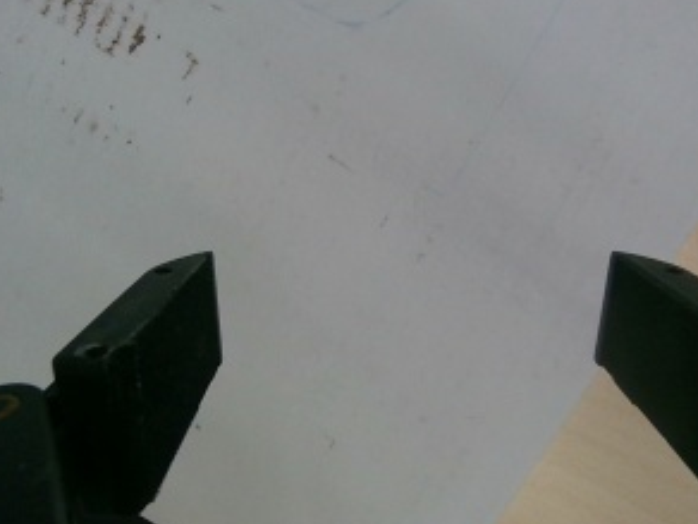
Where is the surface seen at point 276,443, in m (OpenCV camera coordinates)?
(-0.041, 0.104, 0.300)

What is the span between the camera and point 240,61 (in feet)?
0.923

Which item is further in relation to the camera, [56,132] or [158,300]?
[56,132]

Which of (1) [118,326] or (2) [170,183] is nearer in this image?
(1) [118,326]

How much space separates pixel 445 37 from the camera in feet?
0.891

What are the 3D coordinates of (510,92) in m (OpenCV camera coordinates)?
(0.086, -0.090, 0.272)

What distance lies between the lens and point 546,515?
12.29 inches

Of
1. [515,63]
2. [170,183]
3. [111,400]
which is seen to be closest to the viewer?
[111,400]

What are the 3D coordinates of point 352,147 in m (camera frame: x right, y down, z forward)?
(0.002, -0.062, 0.281)

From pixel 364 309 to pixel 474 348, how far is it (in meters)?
0.064

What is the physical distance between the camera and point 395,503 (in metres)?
0.298

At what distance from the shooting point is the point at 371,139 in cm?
28.0

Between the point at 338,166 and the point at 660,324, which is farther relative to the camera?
the point at 338,166

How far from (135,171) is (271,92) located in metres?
0.088

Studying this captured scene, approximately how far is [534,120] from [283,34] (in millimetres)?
142

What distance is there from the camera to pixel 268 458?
0.302 m

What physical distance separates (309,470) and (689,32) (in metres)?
0.313

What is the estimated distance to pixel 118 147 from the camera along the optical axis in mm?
291

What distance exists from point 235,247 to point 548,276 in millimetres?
172

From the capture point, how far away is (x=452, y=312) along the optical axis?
28.5 centimetres

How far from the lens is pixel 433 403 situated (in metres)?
0.291

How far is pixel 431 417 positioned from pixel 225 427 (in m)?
0.118

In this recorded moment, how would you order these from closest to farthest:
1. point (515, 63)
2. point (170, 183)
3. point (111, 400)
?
1. point (111, 400)
2. point (515, 63)
3. point (170, 183)
